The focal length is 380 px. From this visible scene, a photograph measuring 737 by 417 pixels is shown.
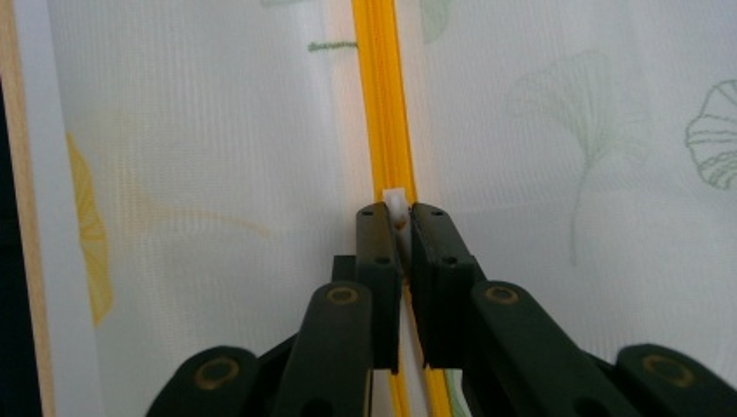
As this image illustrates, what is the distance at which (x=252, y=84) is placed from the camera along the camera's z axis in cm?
11.7

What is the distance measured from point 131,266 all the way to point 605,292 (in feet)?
0.513

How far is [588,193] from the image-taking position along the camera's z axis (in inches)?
5.09

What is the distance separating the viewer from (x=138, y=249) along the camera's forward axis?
11.6cm

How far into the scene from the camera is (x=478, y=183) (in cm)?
12.6

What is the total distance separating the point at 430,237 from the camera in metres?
0.082

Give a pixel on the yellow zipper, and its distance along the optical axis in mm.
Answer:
[383,86], 102 mm

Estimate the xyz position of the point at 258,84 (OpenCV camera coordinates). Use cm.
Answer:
(-3.4, -3.9, 11.8)

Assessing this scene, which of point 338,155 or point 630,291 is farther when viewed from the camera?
point 630,291

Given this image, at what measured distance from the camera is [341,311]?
63 mm

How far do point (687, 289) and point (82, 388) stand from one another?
202 millimetres

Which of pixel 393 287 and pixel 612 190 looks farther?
pixel 612 190

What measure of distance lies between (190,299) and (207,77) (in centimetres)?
6.9

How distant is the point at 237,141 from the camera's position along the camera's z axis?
0.117 metres

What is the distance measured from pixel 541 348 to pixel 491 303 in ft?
0.039

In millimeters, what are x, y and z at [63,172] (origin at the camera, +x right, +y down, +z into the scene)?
(-92, -11, 113)

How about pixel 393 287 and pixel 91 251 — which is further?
pixel 91 251

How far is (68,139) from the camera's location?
0.113 metres
